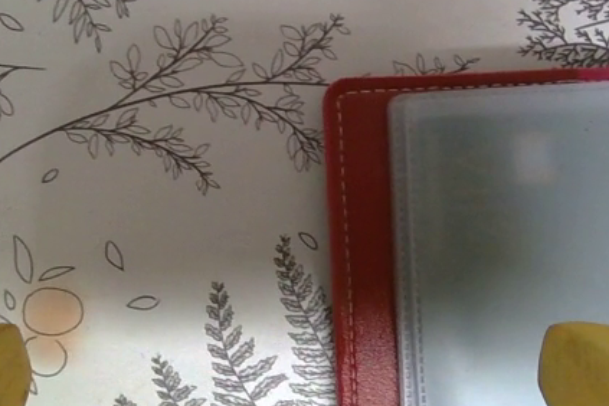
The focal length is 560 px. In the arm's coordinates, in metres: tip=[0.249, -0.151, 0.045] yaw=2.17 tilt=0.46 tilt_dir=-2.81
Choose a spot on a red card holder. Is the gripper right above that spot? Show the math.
Red card holder: pixel (356, 284)
Where the gripper would land: (285, 291)
Gap right in the picture ~ 0.016 m
Gap up in the picture ~ 0.001 m
Picture right, in the arm's axes = (cos(yaw), sin(yaw)) = (cos(2.17), sin(2.17)) = (-0.564, 0.826)
Picture up, in the arm's axes = (-sin(yaw), cos(yaw)) = (-0.826, -0.564)
Move = gap right * picture right + gap up * picture up = 0.016 * (-0.564, 0.826) + 0.001 * (-0.826, -0.564) = (-0.010, 0.013) m
Target = tip + move = (0.249, -0.151) + (-0.010, 0.013) = (0.239, -0.138) m
Length of the move = sqrt((-0.010)**2 + 0.013**2) = 0.016 m
Lined up (within 0.02 m)? 0.016 < 0.02, so yes
